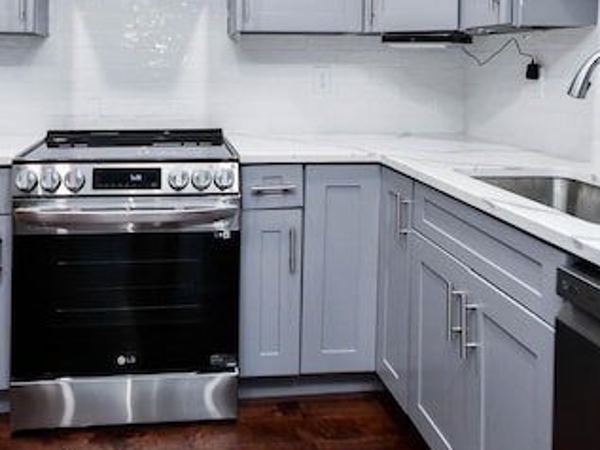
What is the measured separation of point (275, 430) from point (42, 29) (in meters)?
1.81

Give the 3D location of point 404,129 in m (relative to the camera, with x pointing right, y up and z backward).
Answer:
(0.48, 0.45, -3.27)

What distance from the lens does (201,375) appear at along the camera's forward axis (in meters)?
2.46

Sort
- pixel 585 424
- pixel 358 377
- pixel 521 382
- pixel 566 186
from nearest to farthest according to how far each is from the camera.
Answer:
pixel 585 424 → pixel 521 382 → pixel 566 186 → pixel 358 377

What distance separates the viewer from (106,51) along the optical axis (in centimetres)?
291

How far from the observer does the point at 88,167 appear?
2.27 m

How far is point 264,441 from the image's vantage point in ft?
7.82

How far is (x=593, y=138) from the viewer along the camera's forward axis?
2.39 metres

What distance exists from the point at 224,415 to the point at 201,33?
1.62 meters

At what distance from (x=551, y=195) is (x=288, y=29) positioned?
1189mm

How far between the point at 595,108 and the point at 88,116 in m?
1.99

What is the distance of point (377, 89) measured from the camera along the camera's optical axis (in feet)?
10.5

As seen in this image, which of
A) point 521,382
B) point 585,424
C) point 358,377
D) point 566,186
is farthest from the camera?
point 358,377

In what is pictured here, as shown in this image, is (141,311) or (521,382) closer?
(521,382)

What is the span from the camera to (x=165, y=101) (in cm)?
301

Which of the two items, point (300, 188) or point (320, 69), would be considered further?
point (320, 69)

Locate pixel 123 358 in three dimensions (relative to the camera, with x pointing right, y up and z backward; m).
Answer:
(-0.62, -0.46, -2.40)

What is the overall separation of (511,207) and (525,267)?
0.14 metres

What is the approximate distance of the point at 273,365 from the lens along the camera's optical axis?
262cm

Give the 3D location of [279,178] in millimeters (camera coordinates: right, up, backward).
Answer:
(-80, 172, -2507)

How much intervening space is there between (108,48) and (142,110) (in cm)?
31

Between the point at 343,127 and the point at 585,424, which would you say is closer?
the point at 585,424

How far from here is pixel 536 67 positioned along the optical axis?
106 inches
